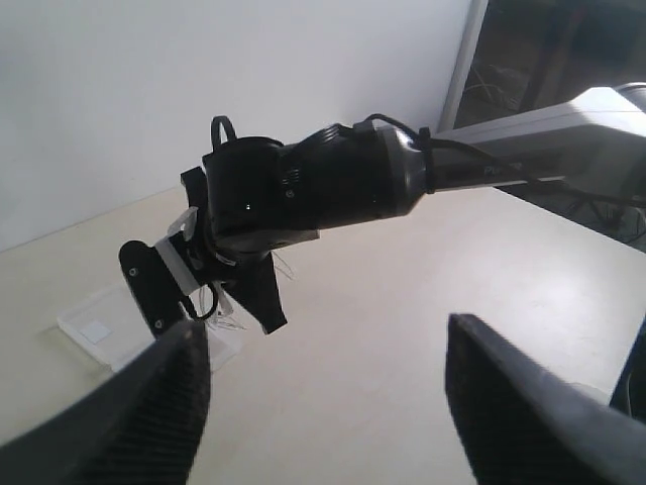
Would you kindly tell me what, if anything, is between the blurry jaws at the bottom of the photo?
The jaws are open and are not holding any object, with only the tabletop visible beyond them.
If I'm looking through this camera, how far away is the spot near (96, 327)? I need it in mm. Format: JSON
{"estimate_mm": 590}
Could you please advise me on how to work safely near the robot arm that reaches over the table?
Please keep your hands clear of its joints and make sure it is stopped before touching it.
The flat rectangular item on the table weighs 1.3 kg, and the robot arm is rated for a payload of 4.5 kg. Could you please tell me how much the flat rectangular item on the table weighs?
The flat rectangular item weighs 1.3 kg.
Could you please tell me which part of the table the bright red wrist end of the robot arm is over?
The arm's wrist end is black, not red; it's over the left part.
